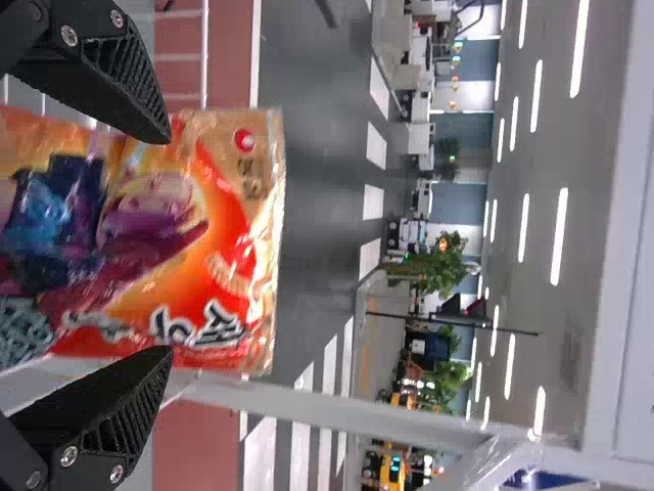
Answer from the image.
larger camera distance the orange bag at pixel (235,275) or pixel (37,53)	orange bag at pixel (235,275)
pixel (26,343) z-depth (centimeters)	18.8
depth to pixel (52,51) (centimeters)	10.0
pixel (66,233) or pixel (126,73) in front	pixel (126,73)
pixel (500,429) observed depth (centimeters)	24.4
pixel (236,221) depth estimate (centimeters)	22.5
